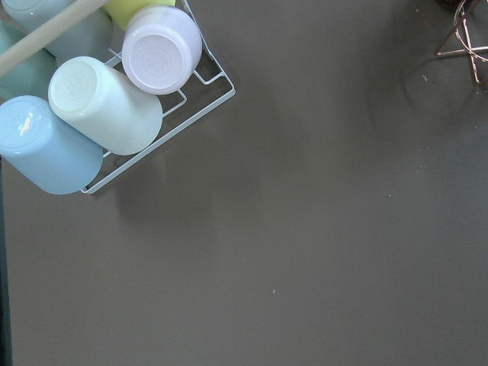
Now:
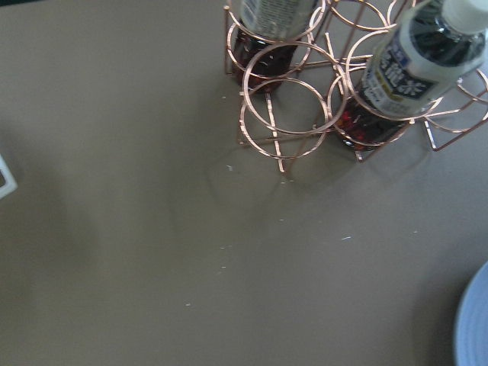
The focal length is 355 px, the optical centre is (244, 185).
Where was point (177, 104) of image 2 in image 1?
[373, 18]
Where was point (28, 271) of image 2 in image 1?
[251, 162]
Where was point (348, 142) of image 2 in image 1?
out of view
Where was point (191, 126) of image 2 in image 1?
[387, 38]
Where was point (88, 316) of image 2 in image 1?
[303, 200]
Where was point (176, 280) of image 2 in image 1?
[377, 176]
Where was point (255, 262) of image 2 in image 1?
[449, 163]
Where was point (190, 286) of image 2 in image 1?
[390, 181]
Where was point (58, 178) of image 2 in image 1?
[269, 86]
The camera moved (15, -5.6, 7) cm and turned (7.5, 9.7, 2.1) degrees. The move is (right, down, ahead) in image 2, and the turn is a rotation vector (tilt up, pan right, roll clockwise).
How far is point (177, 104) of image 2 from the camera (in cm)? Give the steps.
Same point in image 1: (373, 18)
Lens distortion: small
Without the rotation = (373, 18) rotated by (-7.5, -9.7, -2.1) degrees = (299, 74)
Disparity in x = 299 − 177 = 122 px
Pixels from centre = 299 − 244 = 55 px
Depth = (focal length × move right − pixels from centre × move ahead) ÷ disparity = (355 × 15 − 55 × 7) ÷ 122 = (5325 − 385) ÷ 122 = 4940 ÷ 122 = 40.5 cm
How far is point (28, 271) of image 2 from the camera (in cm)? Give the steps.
Same point in image 1: (251, 162)
Lens distortion: small
Without the rotation = (251, 162) rotated by (-7.5, -9.7, -2.1) degrees = (190, 210)
Disparity in x = 190 − 28 = 162 px
Pixels from centre = 190 − 244 = -54 px
Depth = (focal length × move right − pixels from centre × move ahead) ÷ disparity = (355 × 15 − (-54) × 7) ÷ 162 = (5325 − (-378)) ÷ 162 = 5703 ÷ 162 = 35.2 cm
